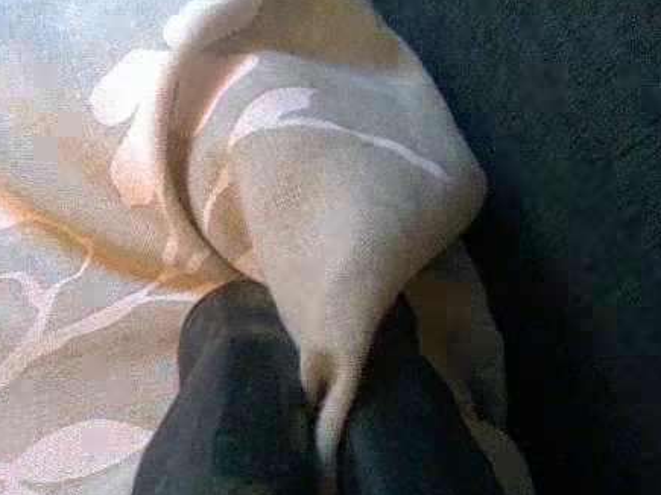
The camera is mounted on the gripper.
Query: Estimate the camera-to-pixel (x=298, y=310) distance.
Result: 2.6 inches
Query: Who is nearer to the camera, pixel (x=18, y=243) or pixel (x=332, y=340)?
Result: pixel (x=332, y=340)
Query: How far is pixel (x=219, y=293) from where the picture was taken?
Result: 3.1 inches
